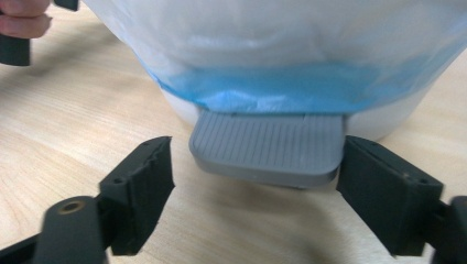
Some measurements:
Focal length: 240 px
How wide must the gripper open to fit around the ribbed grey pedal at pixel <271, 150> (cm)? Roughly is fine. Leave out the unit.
3
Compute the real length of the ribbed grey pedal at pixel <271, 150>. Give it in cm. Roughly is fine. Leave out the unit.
6
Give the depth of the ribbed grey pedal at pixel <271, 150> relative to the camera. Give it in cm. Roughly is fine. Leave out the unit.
9
